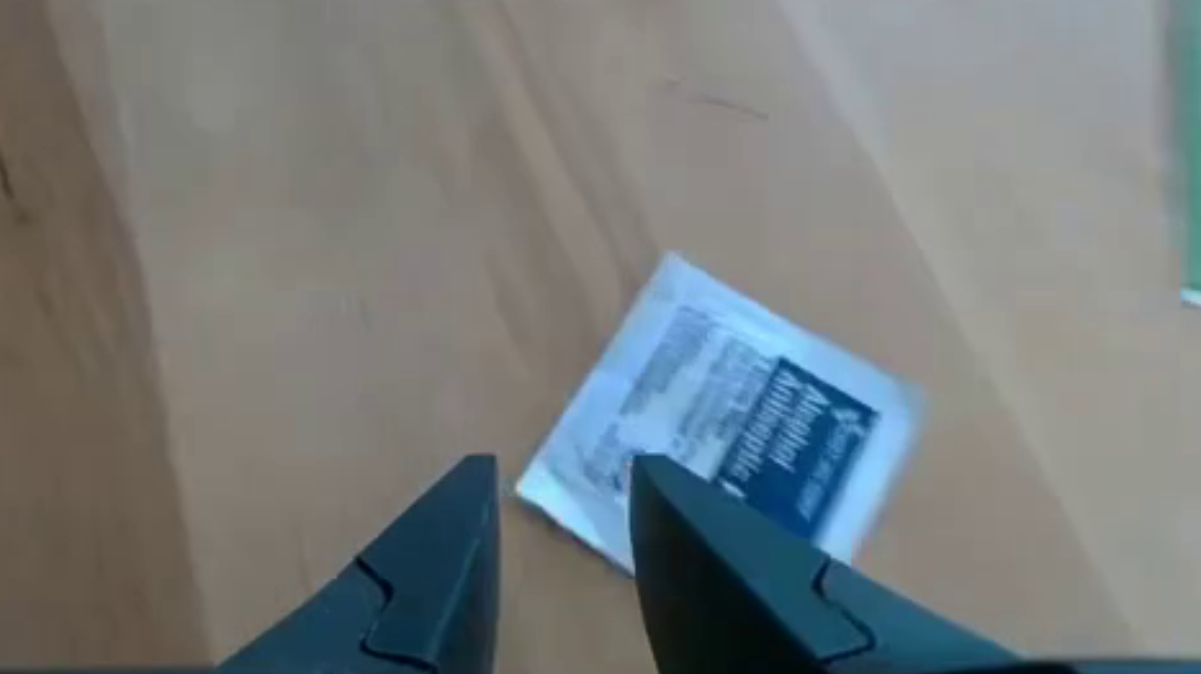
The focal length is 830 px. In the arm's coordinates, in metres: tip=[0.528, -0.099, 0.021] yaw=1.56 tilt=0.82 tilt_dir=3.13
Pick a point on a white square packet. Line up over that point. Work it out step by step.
White square packet: at (726, 420)
Where the gripper would land: (565, 528)
Error right in the picture ≈ 0.027 m
Error up in the picture ≈ 0.018 m
Picture right, in the arm's axes = (cos(yaw), sin(yaw)) = (cos(1.56), sin(1.56)) = (0.011, 1.000)
Picture up, in the arm's axes = (-sin(yaw), cos(yaw)) = (-1.000, 0.011)
Move = error right * picture right + error up * picture up = 0.027 * (0.011, 1.000) + 0.018 * (-1.000, 0.011) = (-0.018, 0.027) m
Target = tip + move = (0.528, -0.099) + (-0.018, 0.027) = (0.510, -0.072) m
Distance to move = sqrt((-0.018)^2 + 0.027^2) = 0.032 m
Lined up to begin with (within 0.02 m)? 0.032 >= 0.02, so no
